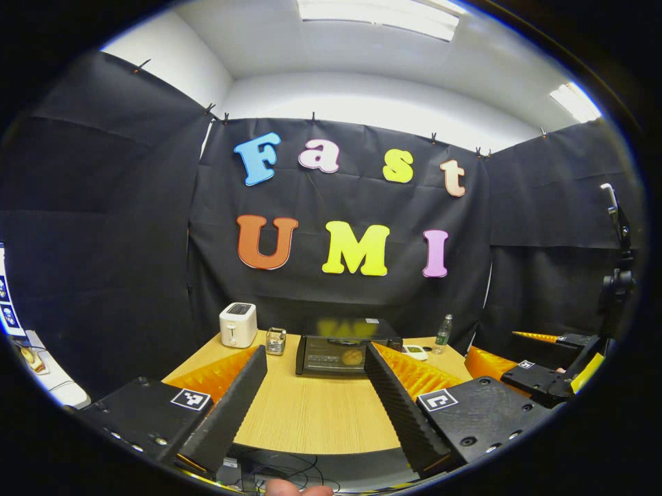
(1) Is the point at (256, 301) nearer than 200 cm to the camera or not? Return JSON.
Solution: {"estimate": true}
(2) Give a pixel on the wooden table, and its distance along the optical axis in cm. Return JSON.
Solution: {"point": [302, 413], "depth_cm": 40.1}
(3) Find a black electric oven. Give the pixel, then the depth in cm. Return JSON.
Solution: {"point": [333, 346], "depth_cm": 58.1}
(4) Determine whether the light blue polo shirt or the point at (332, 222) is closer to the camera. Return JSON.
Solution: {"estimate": null}
